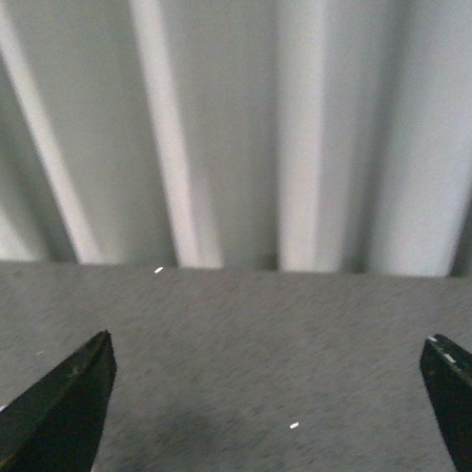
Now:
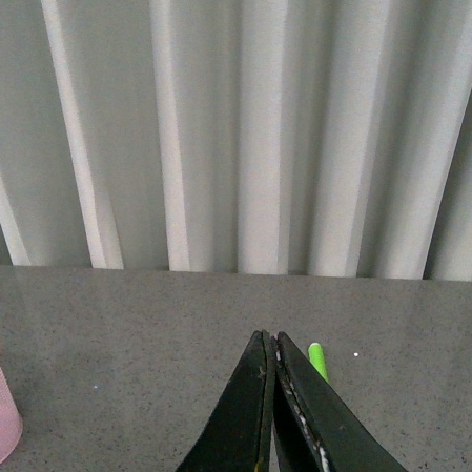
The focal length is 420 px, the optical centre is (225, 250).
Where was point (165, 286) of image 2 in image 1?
[286, 295]
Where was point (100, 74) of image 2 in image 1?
out of view
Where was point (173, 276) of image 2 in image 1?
[294, 280]
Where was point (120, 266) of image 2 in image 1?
[218, 266]
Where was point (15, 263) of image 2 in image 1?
[84, 260]
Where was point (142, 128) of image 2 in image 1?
[253, 73]
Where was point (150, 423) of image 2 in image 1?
out of view
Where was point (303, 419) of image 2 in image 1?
on the gripper
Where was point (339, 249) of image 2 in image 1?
out of view
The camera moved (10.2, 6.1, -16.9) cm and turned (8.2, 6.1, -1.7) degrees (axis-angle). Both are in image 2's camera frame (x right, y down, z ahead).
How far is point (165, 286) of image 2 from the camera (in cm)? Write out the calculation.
In image 1: (286, 295)
Lens distortion: small
Corrected for the turn = (286, 295) rotated by (-8.2, -6.1, 1.7) degrees = (240, 358)
Parallax in x = 240 - 165 = 75 px
Pixels from centre = 240 - 225 = 15 px
Depth = (focal length × move right - pixels from centre × move ahead) / parallax = (420 × 10.2 - 15 × (-16.9)) / 75 = (4284 - (-253.5)) / 75 = 4537.5 / 75 = 60.5 cm
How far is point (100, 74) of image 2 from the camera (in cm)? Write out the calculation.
In image 1: out of view, so can't triangulate
Depth by eye ≈ 51.8 cm
